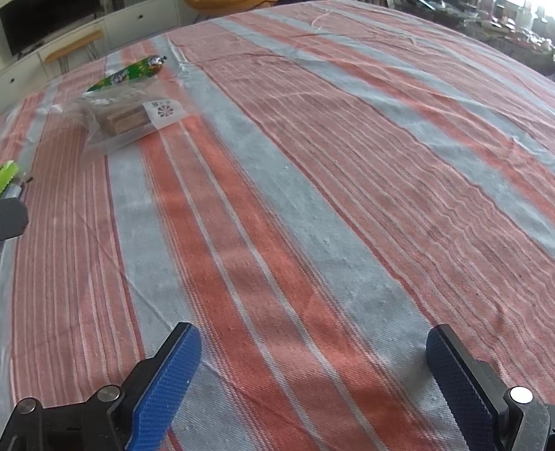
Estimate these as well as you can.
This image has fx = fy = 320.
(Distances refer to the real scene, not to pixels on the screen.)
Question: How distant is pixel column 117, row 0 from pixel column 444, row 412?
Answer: 299.0 centimetres

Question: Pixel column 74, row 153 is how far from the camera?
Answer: 23.2 centimetres

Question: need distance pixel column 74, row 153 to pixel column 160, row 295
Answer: 18.1 centimetres

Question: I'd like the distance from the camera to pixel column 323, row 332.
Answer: 11.8 centimetres

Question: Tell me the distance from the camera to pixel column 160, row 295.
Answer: 13.6 centimetres

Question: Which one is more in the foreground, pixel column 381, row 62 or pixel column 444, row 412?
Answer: pixel column 444, row 412

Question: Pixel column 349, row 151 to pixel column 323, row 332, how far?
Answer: 11.6 centimetres

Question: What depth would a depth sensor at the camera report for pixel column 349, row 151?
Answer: 19.0 centimetres

